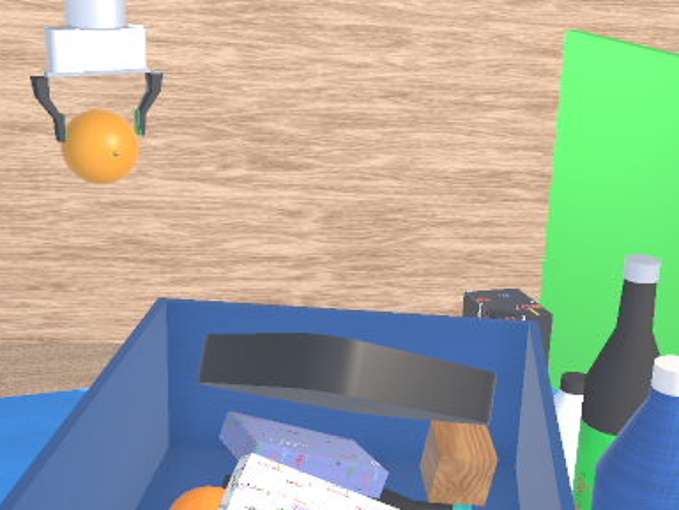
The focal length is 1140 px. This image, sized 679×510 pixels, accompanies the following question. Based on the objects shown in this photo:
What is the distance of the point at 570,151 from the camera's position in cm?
149.6

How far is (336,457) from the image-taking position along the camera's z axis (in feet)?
3.329

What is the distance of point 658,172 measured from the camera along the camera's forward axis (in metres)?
1.307

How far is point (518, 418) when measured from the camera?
3.958 feet

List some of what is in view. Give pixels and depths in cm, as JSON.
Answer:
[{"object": "tray", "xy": [347, 376], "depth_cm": 90.5}, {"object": "block", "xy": [458, 463], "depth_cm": 103.6}, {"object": "box", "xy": [305, 452], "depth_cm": 99.5}]

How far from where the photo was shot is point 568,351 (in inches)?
60.23

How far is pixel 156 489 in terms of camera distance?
1.161 meters
